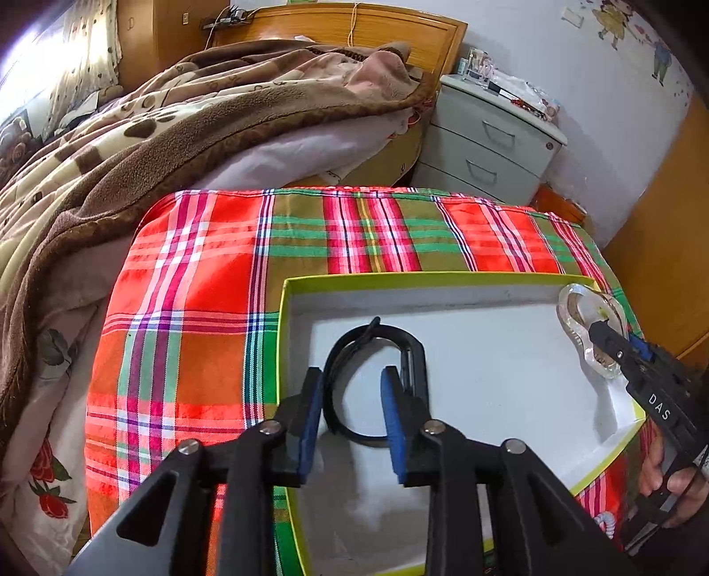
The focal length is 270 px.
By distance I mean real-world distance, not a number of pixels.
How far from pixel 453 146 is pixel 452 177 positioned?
106 mm

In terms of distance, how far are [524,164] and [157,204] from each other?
2.816 ft

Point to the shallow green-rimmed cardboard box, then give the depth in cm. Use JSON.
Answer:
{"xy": [443, 278], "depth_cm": 15.8}

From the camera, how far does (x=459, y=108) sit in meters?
0.577

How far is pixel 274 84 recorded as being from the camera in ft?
1.843

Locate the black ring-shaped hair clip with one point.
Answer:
(377, 381)

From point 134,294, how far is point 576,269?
43.0 cm

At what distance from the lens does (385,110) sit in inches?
17.04

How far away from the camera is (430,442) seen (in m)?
0.073

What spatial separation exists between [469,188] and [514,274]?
0.727 m

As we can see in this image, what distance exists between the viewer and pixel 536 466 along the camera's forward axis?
0.054 meters

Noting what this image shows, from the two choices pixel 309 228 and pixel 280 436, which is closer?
pixel 280 436

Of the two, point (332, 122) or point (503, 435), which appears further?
point (332, 122)

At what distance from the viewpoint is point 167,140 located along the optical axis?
24.6cm

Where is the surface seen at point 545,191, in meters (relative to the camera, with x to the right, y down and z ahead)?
(0.743, -0.432, 0.780)

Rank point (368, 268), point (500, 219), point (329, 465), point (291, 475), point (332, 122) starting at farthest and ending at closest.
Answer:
1. point (332, 122)
2. point (500, 219)
3. point (368, 268)
4. point (329, 465)
5. point (291, 475)

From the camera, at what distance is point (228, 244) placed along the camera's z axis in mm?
177

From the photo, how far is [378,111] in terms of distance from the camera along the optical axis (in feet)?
1.387

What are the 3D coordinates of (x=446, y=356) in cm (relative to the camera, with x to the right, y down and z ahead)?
(5.8, 3.2, 15.8)
